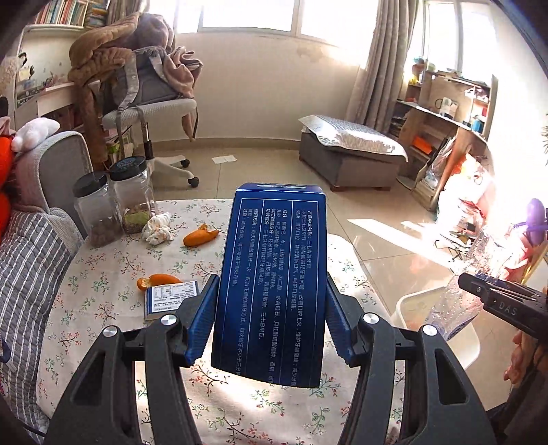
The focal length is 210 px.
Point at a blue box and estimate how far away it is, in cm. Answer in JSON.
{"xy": [271, 305], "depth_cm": 9.8}
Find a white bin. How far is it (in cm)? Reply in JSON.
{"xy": [413, 308], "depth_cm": 37.2}
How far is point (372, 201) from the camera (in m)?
1.212
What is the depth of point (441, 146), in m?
1.030
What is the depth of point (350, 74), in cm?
140.1
